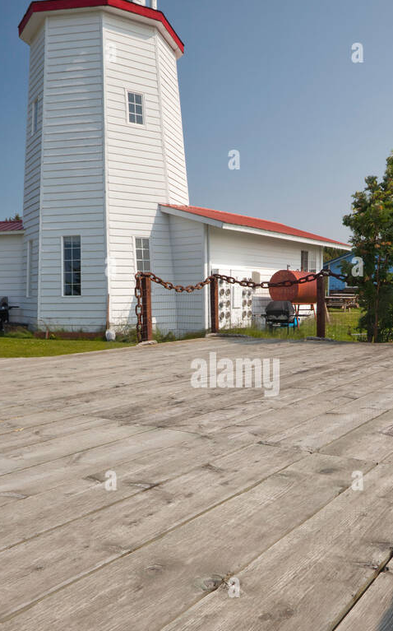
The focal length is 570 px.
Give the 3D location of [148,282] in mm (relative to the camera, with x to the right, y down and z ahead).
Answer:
(-993, -636, 12335)

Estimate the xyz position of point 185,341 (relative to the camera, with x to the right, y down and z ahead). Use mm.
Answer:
(-214, 559, 11507)

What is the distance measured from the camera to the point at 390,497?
8.85 ft

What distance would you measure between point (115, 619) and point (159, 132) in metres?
16.8

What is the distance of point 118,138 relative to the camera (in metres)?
16.6

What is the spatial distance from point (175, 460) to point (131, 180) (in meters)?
14.0

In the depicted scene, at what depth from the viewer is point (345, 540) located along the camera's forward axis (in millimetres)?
2222

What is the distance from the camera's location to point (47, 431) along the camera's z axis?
4.30 metres

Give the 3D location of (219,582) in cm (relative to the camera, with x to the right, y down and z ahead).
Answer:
(8, 97, 194)

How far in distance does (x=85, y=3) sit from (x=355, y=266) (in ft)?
33.6

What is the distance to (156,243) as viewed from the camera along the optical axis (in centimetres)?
1706

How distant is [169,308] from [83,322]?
250 cm

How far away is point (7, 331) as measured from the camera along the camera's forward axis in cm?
1811

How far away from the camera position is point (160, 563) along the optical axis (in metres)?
2.10

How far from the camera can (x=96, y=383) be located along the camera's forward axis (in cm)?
656

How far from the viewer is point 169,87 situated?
726 inches

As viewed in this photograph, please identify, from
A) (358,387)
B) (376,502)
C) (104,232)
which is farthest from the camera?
(104,232)

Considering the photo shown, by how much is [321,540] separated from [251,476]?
0.88 m

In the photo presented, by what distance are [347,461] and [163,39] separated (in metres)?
17.5

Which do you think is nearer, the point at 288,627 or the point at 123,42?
the point at 288,627

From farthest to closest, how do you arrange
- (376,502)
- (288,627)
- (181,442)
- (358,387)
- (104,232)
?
(104,232), (358,387), (181,442), (376,502), (288,627)

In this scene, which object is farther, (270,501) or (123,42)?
(123,42)

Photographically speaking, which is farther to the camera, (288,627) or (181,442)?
(181,442)
